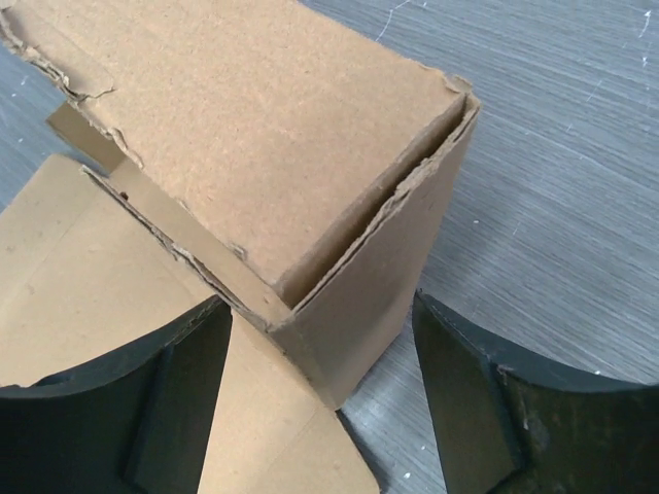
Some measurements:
Prompt: How far does the camera sit from point (203, 395)? (in inches) No need to be exact.
Response: 5 in

Prompt: How far does the camera sit from point (564, 220)? (in inches) No need to be exact.
Response: 9 in

Prompt: How far does the camera sit from point (253, 93)? (in inches) No need to be exact.
Response: 4 in

Prompt: How far does the camera sit from point (290, 461)? (in inches) No need to be exact.
Response: 10 in

Prompt: How far does the camera sit from point (205, 304)? (in inches) No need to be exact.
Response: 5 in

Prompt: How far does the camera sit from point (520, 409)? (in inches) No need to be exact.
Response: 3 in

Prompt: What's the distance to point (25, 31) from the camera position? (in inches) No need to be exact.
Response: 4 in

